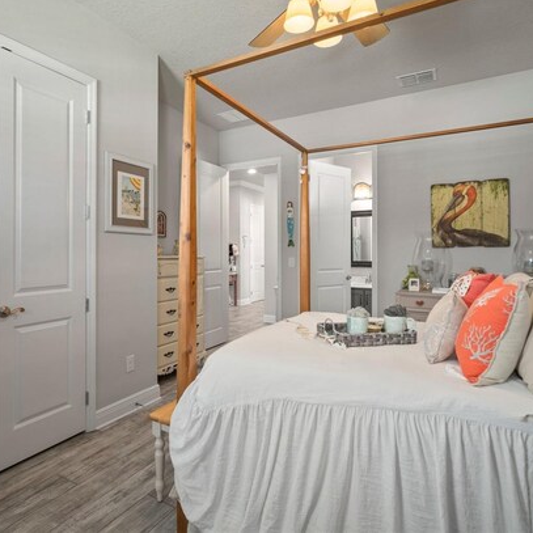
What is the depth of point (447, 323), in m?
1.44
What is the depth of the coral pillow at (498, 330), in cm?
121.6
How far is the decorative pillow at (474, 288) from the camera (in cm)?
160.3
